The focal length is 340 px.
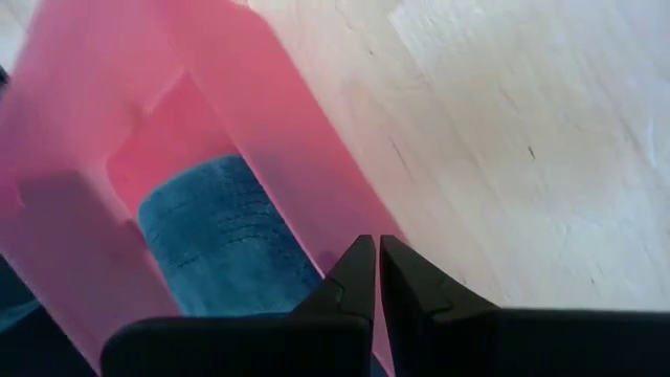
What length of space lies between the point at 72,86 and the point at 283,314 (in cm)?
15.0

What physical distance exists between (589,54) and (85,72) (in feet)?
0.69

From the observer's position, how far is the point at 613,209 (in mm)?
125

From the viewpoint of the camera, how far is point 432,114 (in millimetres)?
138

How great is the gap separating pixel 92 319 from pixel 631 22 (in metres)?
0.28

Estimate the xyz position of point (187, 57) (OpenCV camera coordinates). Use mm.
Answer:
(-57, -51, 128)

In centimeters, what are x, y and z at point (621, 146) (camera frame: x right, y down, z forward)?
(9.9, -1.5, 11.7)

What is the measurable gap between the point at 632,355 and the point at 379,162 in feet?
0.41

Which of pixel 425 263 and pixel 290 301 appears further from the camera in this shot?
pixel 290 301

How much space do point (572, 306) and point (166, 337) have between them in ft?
0.54

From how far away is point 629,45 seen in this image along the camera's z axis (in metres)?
0.11

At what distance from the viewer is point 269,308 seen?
0.487ft

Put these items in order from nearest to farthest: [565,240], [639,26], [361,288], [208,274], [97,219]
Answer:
[361,288] < [639,26] < [565,240] < [208,274] < [97,219]

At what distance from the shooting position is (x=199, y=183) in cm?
15.4

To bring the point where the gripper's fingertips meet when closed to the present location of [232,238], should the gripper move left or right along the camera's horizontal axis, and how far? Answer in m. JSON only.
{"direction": "left", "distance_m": 0.057}

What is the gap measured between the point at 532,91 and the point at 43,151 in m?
0.25

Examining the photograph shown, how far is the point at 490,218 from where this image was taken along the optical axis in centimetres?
14.4

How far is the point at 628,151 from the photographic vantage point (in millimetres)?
117

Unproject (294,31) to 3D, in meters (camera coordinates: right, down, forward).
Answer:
(-0.018, -0.069, 0.147)

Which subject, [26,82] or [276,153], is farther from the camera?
[26,82]

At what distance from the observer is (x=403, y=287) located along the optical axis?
0.07 m

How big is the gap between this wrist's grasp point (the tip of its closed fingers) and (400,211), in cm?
5.4

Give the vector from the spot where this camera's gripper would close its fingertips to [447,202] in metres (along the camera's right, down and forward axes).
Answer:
(0.038, -0.013, 0.040)

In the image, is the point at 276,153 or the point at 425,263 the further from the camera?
the point at 276,153

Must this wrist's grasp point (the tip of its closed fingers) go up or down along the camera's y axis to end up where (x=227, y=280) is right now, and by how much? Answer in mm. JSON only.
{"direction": "down", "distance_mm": 22}

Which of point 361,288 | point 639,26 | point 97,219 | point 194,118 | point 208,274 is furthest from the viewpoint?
point 97,219

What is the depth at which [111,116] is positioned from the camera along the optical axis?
0.19 meters
